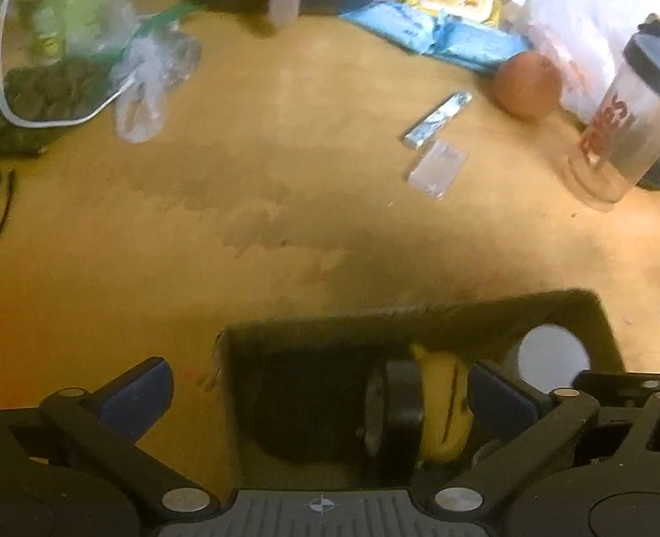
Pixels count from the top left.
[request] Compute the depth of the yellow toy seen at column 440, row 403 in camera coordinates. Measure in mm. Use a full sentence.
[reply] Relative to the camera, the yellow toy seen at column 440, row 403 sits at a depth of 241 millimeters.
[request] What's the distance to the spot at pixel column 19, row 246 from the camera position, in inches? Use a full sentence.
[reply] The estimated depth of the spot at pixel column 19, row 246 from the camera is 11.9 inches.
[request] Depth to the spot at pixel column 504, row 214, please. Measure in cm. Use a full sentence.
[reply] The spot at pixel column 504, row 214 is at a depth of 38.8 centimeters.
